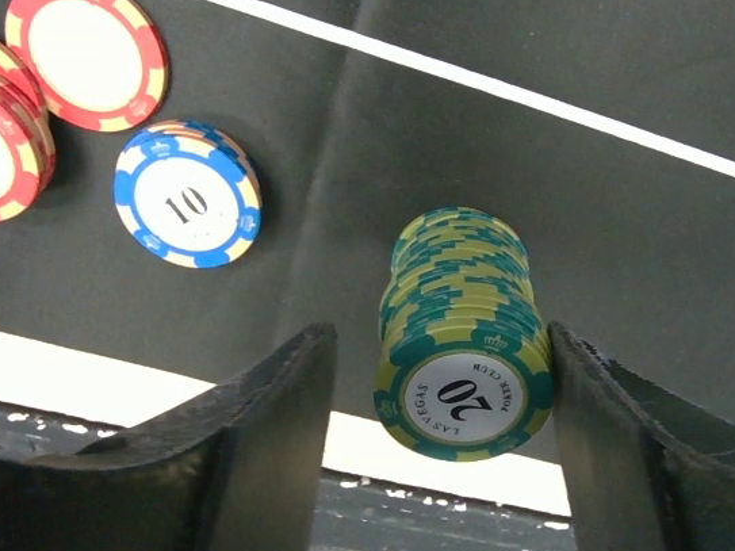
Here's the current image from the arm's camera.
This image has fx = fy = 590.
The depth of the surface at (x=561, y=57) is 15.0 centimeters.
From the camera, the surface at (x=701, y=150) is more distant than the surface at (x=267, y=509) by 6.2 centimeters.
The surface at (x=81, y=439) lies at a distance from the surface at (x=395, y=413) of about 16.2 centimeters.
The distance between the lens and the surface at (x=395, y=413) is 13.1 centimeters.
The surface at (x=701, y=150) and the surface at (x=561, y=57) are 5.1 centimeters apart.
Seen from the camera, the surface at (x=81, y=439) lies at a depth of 24.1 centimeters.
The photo places the surface at (x=237, y=547) at a depth of 8.3 centimeters.
The distance between the lens and the surface at (x=381, y=501) is 24.5 centimeters.
